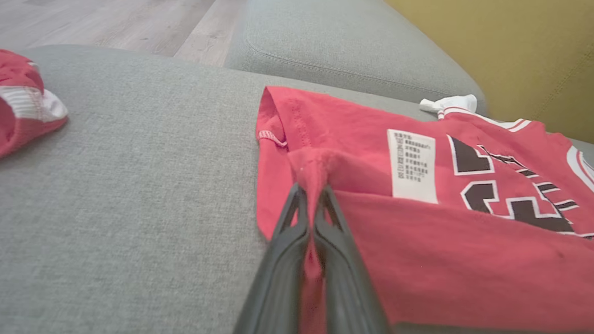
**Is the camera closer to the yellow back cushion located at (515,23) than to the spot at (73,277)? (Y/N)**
N.

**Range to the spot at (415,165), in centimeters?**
Approximately 12.3 centimeters.

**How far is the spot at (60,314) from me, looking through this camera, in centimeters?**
11.5 centimeters.

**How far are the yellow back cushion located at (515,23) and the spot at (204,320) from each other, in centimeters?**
Just about 80.4 centimeters.

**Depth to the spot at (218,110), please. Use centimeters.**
24.5 centimeters, roughly.

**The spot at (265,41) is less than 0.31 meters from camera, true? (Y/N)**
N.

